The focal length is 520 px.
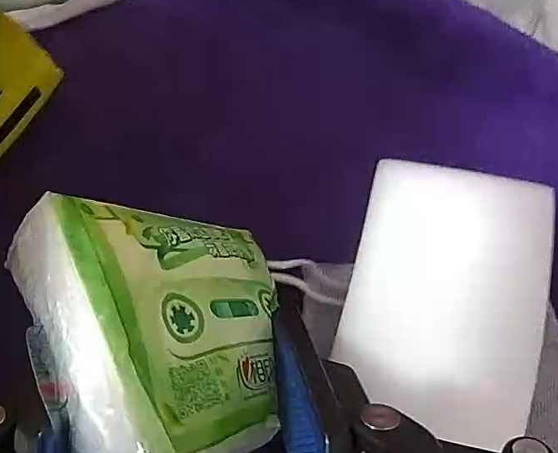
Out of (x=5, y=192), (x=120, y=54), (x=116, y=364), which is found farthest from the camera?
(x=120, y=54)

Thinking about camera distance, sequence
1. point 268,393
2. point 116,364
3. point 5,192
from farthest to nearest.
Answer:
1. point 5,192
2. point 268,393
3. point 116,364

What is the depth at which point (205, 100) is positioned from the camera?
179 mm

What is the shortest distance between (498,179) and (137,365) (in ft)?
0.323

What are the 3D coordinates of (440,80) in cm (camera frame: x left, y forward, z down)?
(-6.1, 17.9, -5.2)

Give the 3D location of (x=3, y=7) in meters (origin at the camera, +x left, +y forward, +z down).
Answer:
(0.071, 0.113, -0.058)

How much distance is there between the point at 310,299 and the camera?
151 millimetres

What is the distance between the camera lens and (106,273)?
8.3cm

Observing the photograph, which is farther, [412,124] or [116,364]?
[412,124]

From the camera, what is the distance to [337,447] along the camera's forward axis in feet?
0.248

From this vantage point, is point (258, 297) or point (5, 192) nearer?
point (258, 297)

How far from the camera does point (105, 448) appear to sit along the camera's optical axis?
0.071 m

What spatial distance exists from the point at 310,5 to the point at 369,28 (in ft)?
0.081

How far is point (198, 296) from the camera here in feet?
0.316

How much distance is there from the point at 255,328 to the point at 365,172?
8.2 cm

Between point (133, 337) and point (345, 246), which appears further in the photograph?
point (345, 246)

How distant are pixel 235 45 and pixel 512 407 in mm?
155

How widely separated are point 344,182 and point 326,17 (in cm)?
6.7

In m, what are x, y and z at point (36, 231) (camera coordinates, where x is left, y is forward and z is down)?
(0.043, 0.085, 0.001)

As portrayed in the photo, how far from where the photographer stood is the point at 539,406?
4.83 inches

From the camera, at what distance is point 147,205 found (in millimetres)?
163

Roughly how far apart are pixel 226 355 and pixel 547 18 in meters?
0.164

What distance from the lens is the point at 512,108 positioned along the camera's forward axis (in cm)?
17.2
